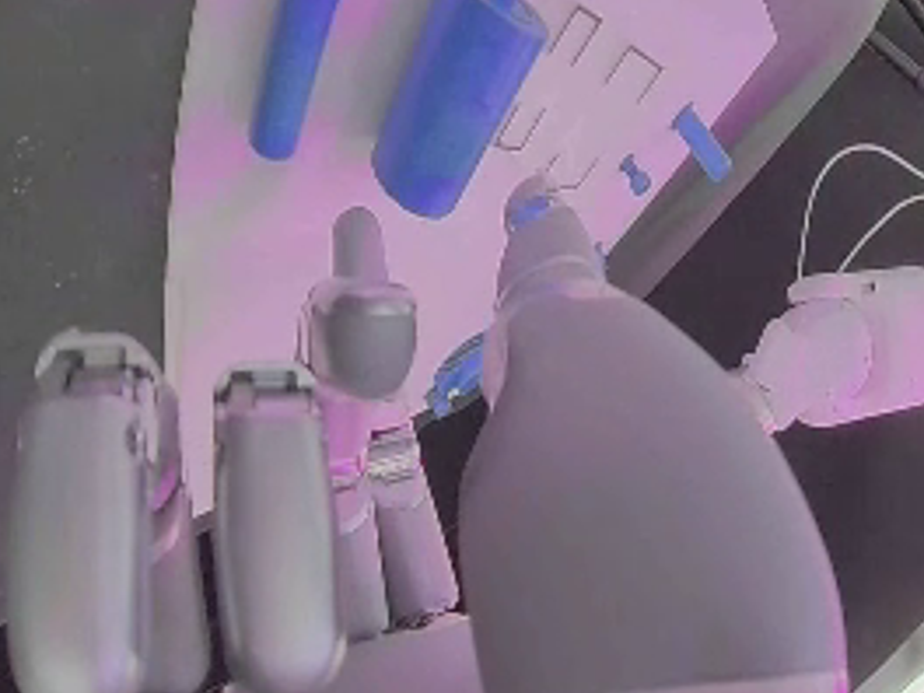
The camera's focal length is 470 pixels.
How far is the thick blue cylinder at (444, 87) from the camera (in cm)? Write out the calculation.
Real size ≈ 3.1 cm
Opposite edges: (405, 68), (505, 118)
Apparent size = sqrt((505 - 405)^2 + (118 - 68)^2) = 112 px
Distance from the camera = focal length * real size / apparent size = 470 * 3.1 / 112 = 13.0 cm
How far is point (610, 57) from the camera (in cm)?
17.4
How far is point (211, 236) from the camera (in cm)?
14.2
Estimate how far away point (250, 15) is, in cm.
9.9
